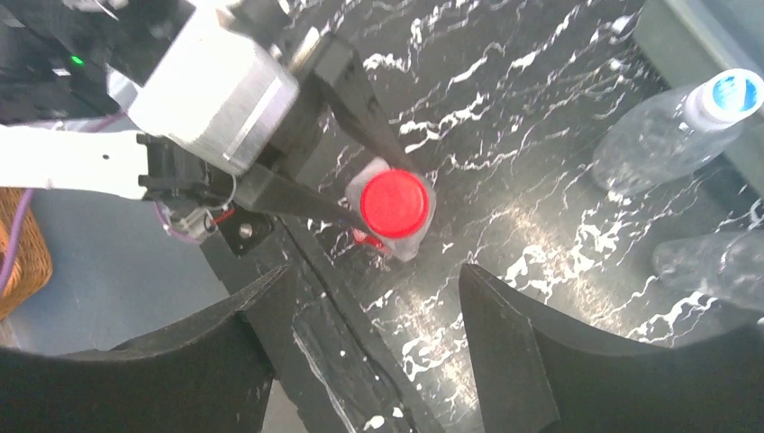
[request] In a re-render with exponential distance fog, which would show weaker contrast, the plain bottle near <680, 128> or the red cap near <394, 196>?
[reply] the plain bottle
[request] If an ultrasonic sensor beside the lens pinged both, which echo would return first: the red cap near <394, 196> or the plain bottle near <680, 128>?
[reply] the red cap
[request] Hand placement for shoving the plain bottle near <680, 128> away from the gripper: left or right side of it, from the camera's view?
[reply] left
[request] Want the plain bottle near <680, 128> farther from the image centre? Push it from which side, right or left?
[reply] left
